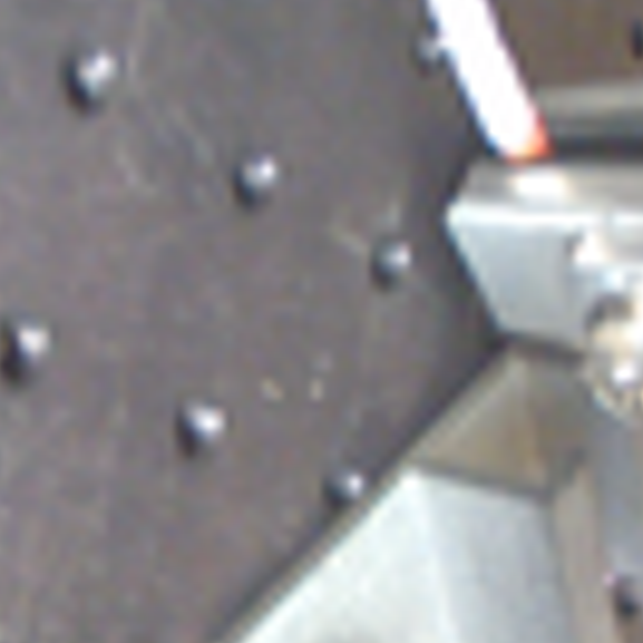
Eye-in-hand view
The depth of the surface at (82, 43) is 111 mm.
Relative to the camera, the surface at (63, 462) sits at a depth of 112 mm.
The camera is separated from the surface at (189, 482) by 122 mm.
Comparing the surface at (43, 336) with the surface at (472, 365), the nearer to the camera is the surface at (43, 336).
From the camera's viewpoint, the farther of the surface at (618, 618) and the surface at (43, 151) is the surface at (618, 618).
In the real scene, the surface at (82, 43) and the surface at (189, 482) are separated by 41 mm, point to point.
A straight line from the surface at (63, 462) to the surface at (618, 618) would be 112 mm long.
